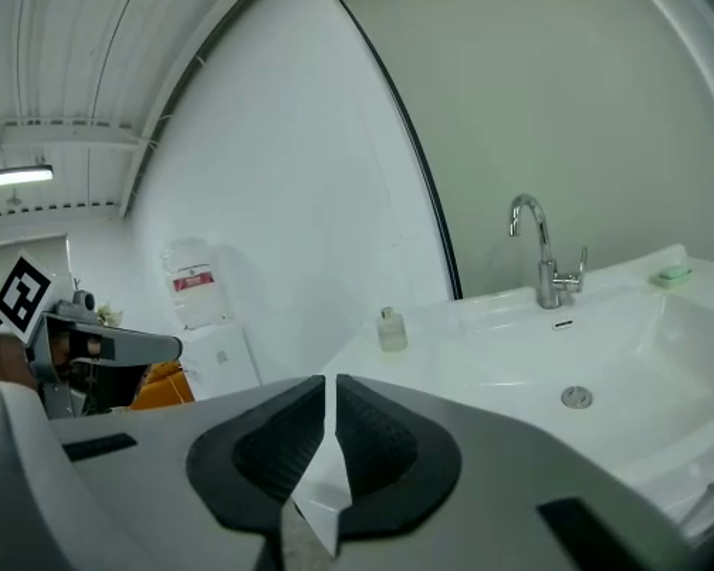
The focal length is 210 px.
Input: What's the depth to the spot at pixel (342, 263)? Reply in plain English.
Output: The depth of the spot at pixel (342, 263) is 28.2 inches.
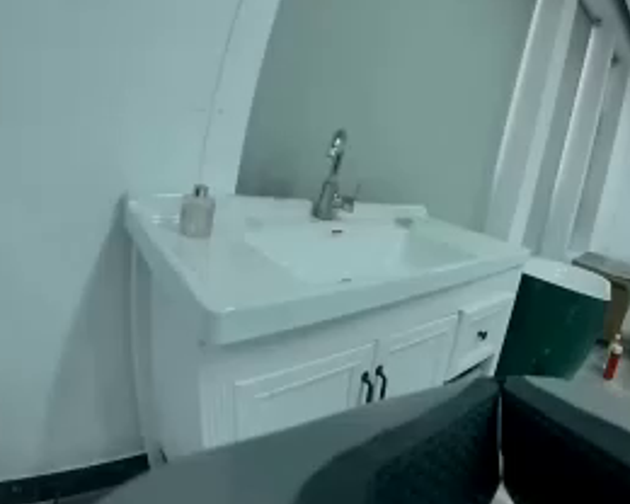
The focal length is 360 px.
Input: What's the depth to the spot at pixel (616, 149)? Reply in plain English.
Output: The depth of the spot at pixel (616, 149) is 106.8 inches.
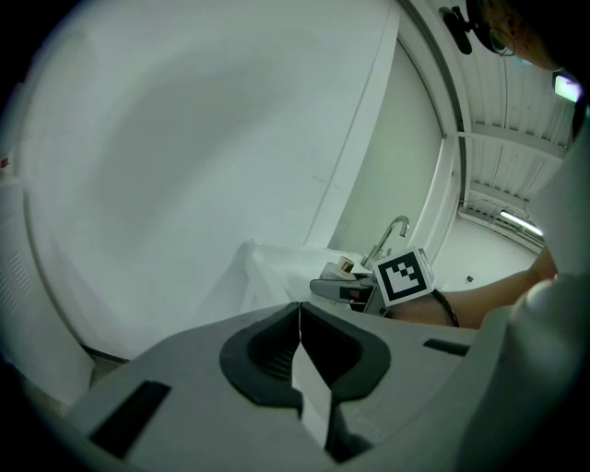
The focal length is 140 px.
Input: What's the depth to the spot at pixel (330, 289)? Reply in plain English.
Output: The depth of the spot at pixel (330, 289) is 8.8 inches.
